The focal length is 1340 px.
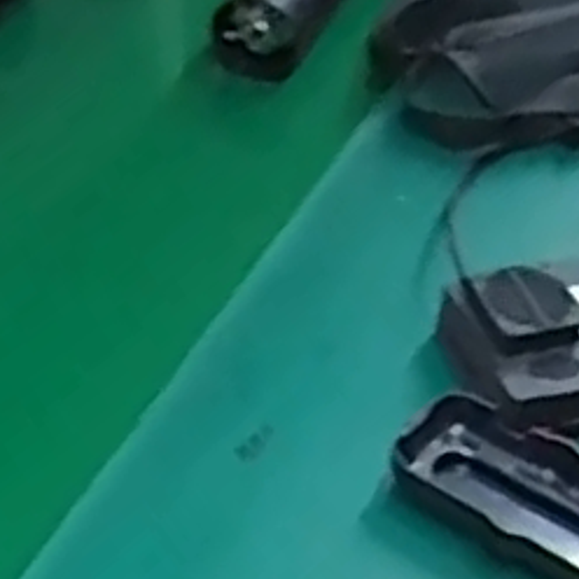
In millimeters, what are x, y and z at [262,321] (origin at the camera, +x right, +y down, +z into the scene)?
(-13, 15, 648)

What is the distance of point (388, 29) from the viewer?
766 millimetres

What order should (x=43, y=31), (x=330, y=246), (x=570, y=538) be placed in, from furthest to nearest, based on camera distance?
(x=43, y=31), (x=330, y=246), (x=570, y=538)

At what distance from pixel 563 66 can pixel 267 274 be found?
0.262 m

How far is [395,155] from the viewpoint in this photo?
0.760 meters

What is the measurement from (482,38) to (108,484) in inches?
16.03

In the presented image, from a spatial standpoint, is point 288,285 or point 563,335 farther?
point 288,285

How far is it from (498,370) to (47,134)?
1.132 feet

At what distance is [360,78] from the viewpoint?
2.675ft

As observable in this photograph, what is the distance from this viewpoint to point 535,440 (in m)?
0.574

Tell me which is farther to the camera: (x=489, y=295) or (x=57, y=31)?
(x=57, y=31)

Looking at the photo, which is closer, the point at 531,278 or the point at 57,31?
the point at 531,278

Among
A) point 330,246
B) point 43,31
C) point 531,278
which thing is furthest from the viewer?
point 43,31

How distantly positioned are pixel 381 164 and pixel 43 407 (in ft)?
0.768

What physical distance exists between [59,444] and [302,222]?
0.614ft

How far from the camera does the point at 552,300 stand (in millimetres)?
615

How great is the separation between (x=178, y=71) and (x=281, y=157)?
10.2 cm

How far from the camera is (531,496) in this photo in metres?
0.565

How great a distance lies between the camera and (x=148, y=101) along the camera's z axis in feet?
2.702

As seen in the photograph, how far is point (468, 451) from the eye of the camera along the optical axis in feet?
1.897

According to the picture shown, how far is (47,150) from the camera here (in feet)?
2.624

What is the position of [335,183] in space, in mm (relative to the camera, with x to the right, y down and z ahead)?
(25, -58, 738)

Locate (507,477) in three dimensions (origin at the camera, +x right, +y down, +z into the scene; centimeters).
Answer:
(9.0, 7.8, 57.1)
